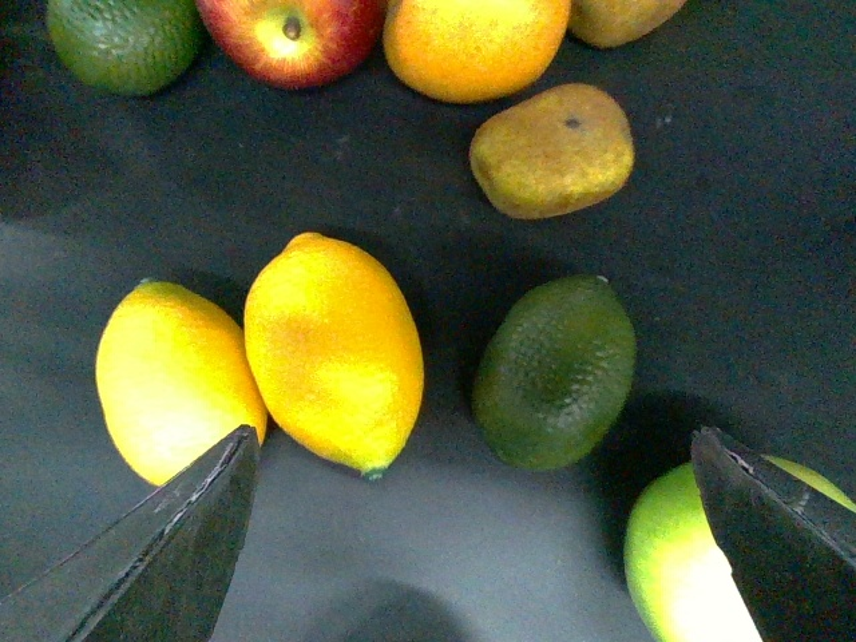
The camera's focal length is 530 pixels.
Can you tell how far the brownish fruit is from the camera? The distance between the lens and the brownish fruit is 0.220 metres.
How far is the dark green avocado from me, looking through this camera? The distance from the camera to the dark green avocado comes out to 0.191 metres.
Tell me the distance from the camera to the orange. The camera depth at the orange is 0.227 metres.
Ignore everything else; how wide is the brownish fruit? The estimated width of the brownish fruit is 0.068 metres.
